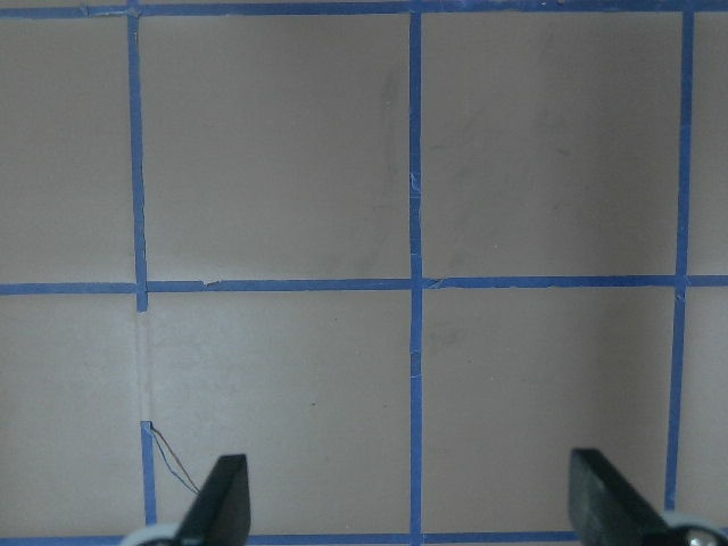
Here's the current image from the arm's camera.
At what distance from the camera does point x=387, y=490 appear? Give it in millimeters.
490 millimetres or so.
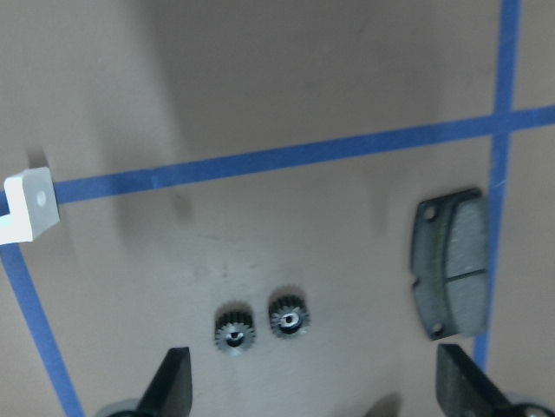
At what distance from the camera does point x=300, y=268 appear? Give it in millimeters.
213 millimetres or so.
